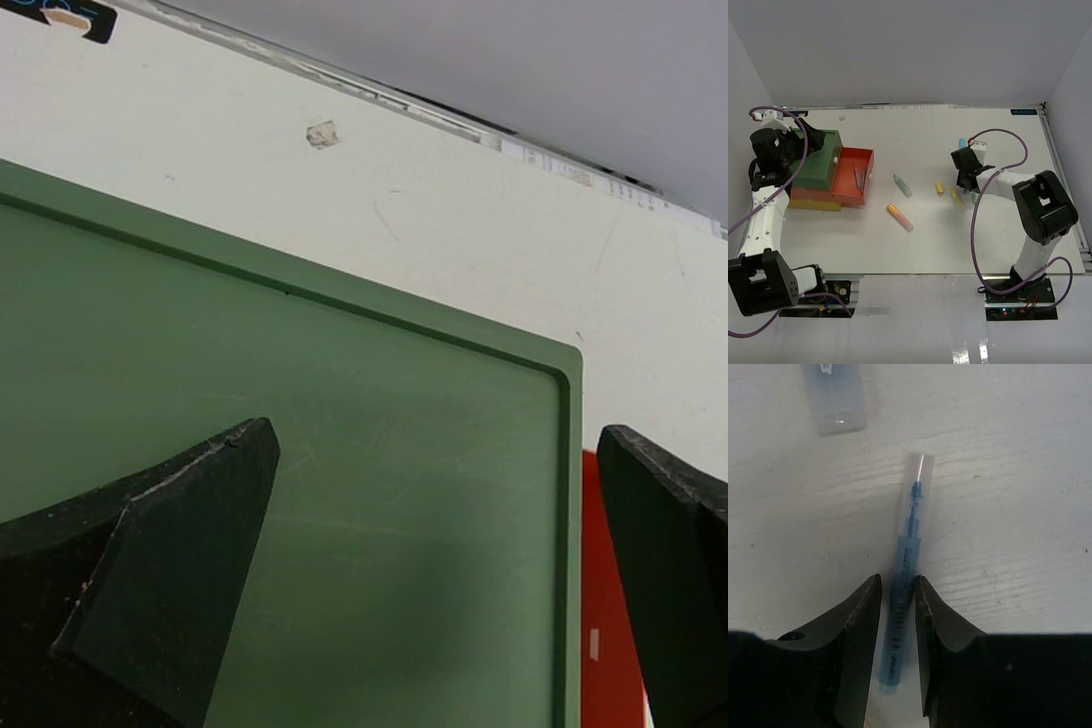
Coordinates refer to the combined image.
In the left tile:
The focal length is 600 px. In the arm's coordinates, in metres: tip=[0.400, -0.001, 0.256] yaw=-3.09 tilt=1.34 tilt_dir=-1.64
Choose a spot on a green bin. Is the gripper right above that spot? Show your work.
Green bin: pixel (284, 395)
Going straight down, the gripper lands at: (396, 459)
Error right in the image ≈ -0.033 m
Error up in the image ≈ 0.013 m
Image right, in the arm's axes = (cos(yaw), sin(yaw)) = (cos(-3.09), sin(-3.09)) = (-0.999, -0.052)
Image up, in the arm's axes = (-sin(yaw), cos(yaw)) = (0.052, -0.999)
Move = error right * image right + error up * image up = -0.033 * (-0.999, -0.052) + 0.013 * (0.052, -0.999) = (0.034, -0.011) m
Target = tip + move = (0.400, -0.001) + (0.034, -0.011) = (0.434, -0.012) m
Length of the move = sqrt(0.034^2 + (-0.011)^2) = 0.036 m
Lined up (within 0.02 m)? 0.036 >= 0.02, so no
